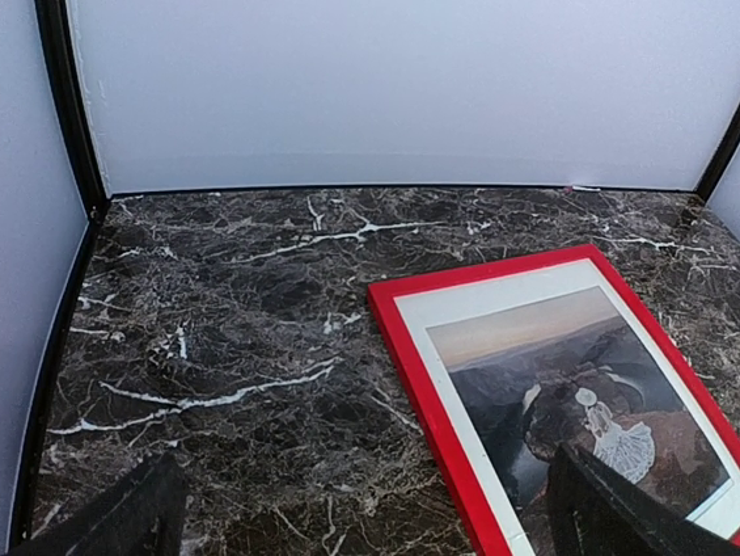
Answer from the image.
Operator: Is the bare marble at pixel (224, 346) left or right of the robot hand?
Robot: Left
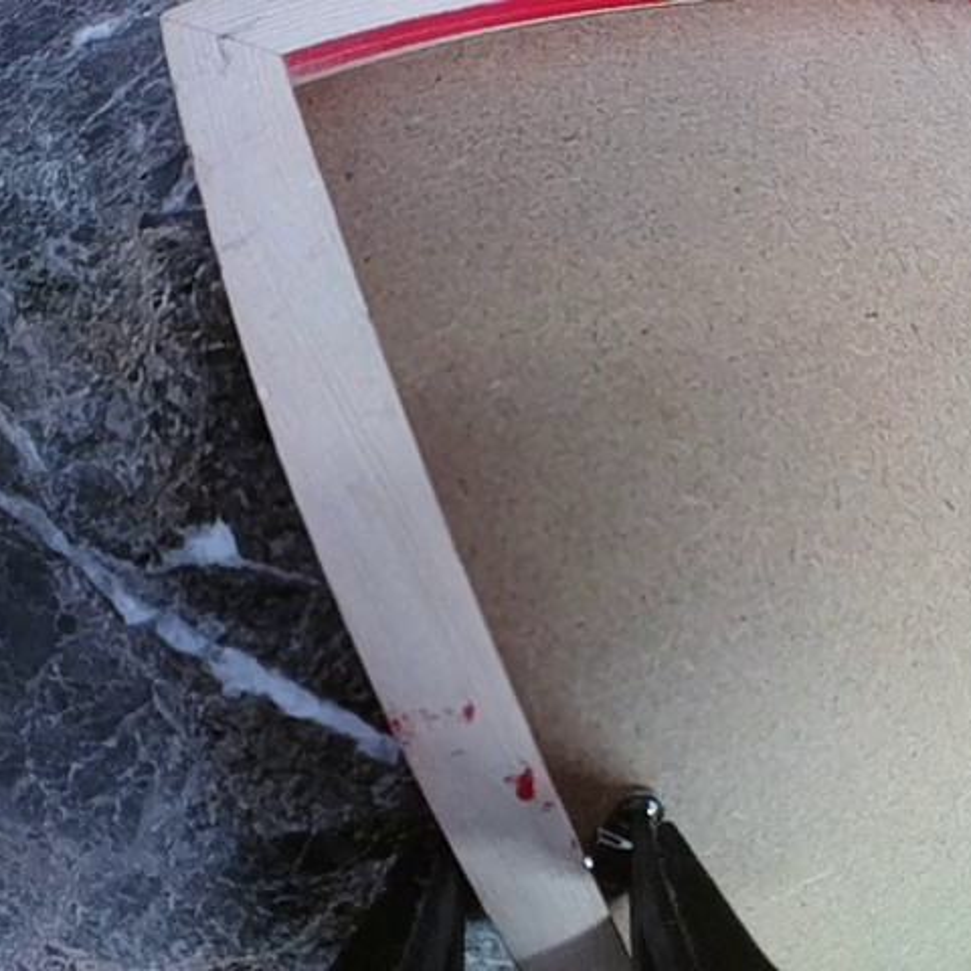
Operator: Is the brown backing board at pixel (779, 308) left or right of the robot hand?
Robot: Right
